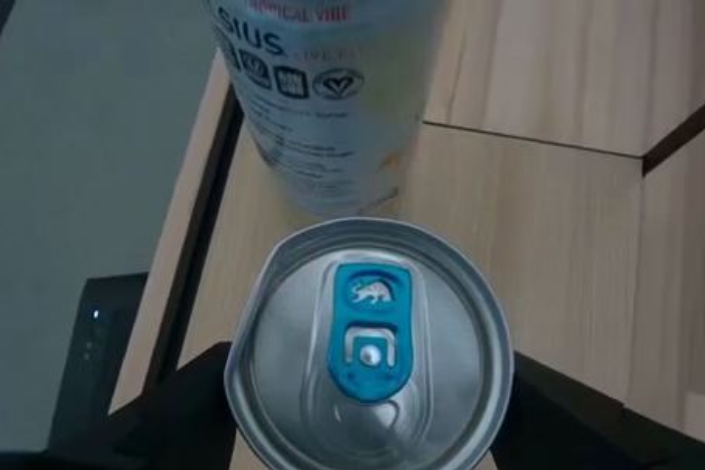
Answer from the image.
<question>How much is the width of the blue-tabbed lid at (370,351)?</question>
<answer>roughly 1.4 cm</answer>
<question>I'd like the distance from the camera to the blue-tabbed lid at (370,351).</question>
<answer>roughly 8.3 cm</answer>
<question>Compute the real length of the blue-tabbed lid at (370,351).</question>
<answer>roughly 2.4 cm</answer>
